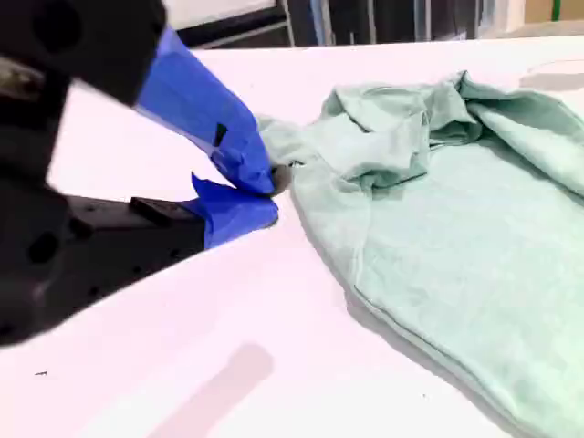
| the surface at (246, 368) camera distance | 142 mm |
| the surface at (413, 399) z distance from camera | 122 mm |
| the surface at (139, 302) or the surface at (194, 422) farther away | the surface at (139, 302) |
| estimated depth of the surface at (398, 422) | 116 mm |
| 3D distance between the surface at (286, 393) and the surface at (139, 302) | 97 mm |
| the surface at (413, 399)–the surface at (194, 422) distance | 69 mm |
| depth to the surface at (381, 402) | 122 mm |
